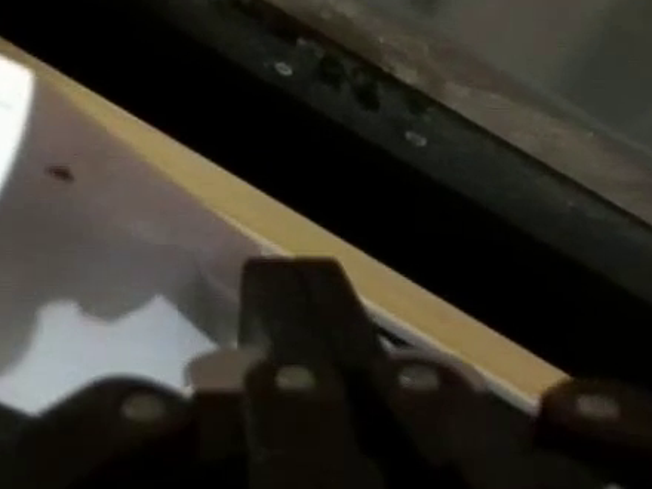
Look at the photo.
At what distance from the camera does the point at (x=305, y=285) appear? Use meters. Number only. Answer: 0.158
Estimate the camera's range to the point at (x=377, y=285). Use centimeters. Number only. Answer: 42.9
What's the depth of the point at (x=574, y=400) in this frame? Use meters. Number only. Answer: 0.129
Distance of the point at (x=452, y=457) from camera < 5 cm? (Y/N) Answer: N
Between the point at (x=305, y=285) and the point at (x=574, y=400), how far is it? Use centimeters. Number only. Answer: 4.3
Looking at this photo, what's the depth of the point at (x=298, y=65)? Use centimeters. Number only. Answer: 46.5
